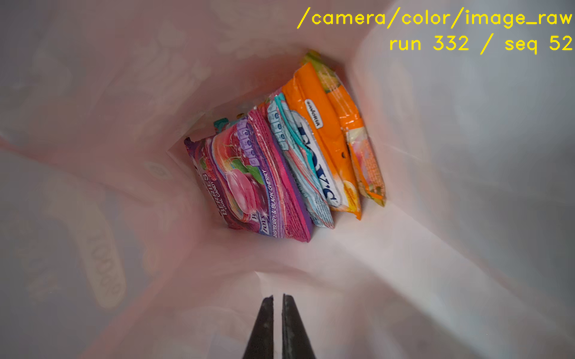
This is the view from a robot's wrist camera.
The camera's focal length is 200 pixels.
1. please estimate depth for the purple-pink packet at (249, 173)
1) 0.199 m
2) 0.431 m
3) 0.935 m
1
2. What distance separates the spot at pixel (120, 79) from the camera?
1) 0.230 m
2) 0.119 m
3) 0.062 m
2
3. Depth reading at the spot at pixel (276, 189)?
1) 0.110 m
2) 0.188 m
2
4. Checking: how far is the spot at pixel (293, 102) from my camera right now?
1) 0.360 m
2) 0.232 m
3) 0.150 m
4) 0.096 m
3
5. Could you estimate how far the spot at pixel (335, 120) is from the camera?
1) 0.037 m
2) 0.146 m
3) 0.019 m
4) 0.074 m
2
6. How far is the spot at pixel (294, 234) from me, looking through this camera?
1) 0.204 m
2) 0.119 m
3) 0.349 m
1
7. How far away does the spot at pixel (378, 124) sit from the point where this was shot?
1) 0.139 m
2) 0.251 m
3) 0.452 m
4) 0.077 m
1
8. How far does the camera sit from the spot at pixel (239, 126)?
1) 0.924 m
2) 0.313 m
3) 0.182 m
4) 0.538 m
3
